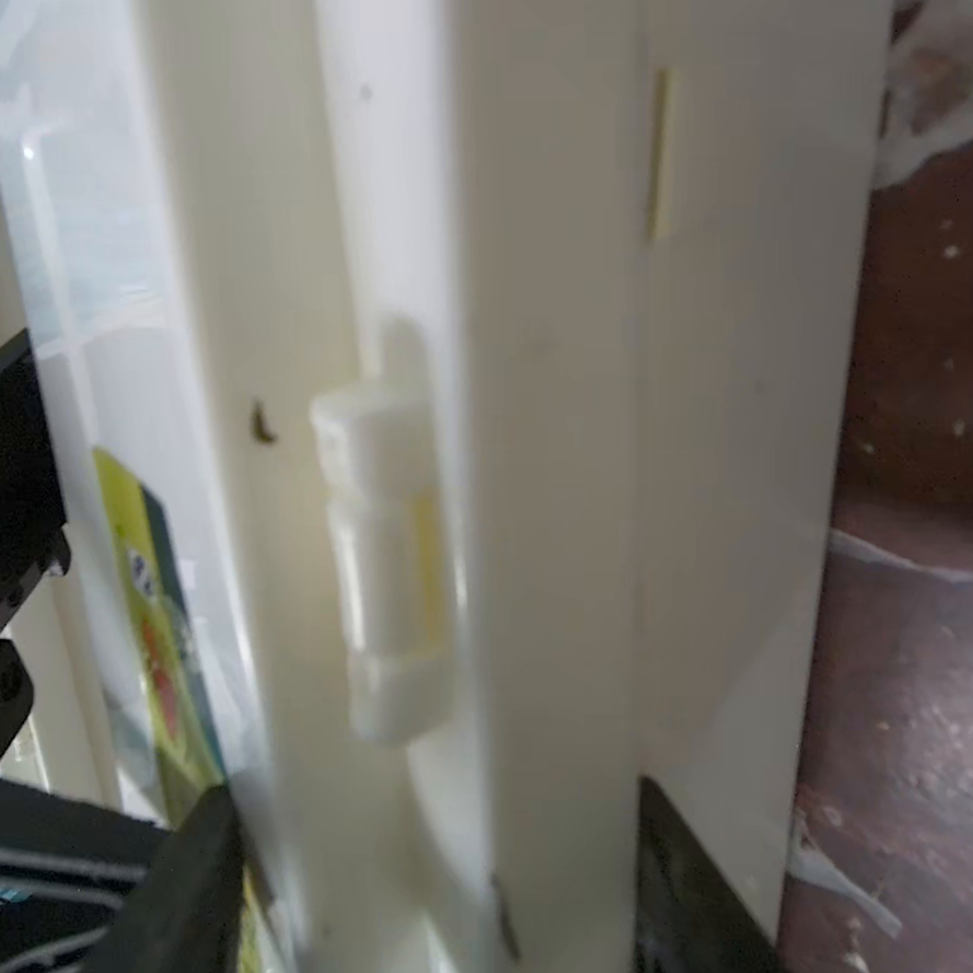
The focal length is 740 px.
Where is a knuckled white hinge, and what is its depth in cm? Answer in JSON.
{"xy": [391, 567], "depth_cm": 6.5}
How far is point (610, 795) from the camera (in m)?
0.077
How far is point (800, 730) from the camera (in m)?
0.129
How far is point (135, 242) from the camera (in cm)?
6.6
